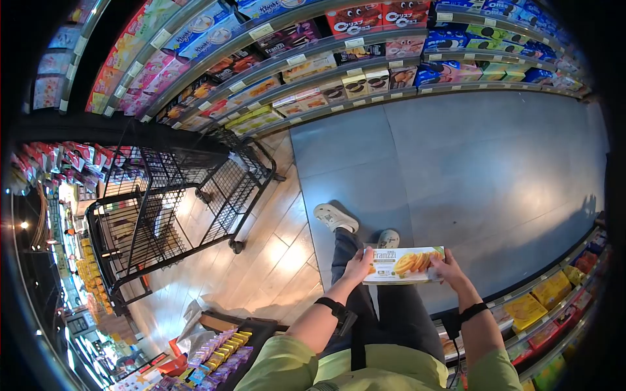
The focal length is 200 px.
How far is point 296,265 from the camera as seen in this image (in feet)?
4.438

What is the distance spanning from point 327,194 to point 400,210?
0.463m

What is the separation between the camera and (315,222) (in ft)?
4.108

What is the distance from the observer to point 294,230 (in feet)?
4.375

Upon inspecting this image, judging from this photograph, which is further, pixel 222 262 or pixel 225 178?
pixel 222 262

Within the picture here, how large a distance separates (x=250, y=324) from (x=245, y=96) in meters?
1.584

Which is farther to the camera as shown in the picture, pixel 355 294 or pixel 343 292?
pixel 355 294

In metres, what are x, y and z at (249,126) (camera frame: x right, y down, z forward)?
(-0.385, -0.429, 1.100)

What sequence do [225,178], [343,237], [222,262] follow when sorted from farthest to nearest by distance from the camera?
[222,262] → [225,178] → [343,237]

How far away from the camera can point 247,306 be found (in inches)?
61.30

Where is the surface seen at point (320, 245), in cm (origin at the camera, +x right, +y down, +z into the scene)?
(3.5, 29.9, 126.1)

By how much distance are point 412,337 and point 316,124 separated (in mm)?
1205

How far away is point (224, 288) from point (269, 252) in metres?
0.702

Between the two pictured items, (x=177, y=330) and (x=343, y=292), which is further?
(x=177, y=330)

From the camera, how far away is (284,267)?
1.390 meters

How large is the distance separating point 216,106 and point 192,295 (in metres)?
2.092

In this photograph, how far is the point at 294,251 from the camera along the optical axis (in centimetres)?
134.4

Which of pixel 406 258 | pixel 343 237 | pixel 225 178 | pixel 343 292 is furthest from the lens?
pixel 225 178

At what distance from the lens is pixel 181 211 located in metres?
1.776

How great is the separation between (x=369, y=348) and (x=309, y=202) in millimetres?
1014

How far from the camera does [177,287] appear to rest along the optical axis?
6.368 feet

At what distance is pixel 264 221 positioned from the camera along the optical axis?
1.403m

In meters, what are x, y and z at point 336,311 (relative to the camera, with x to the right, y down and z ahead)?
(0.047, 0.241, 0.380)
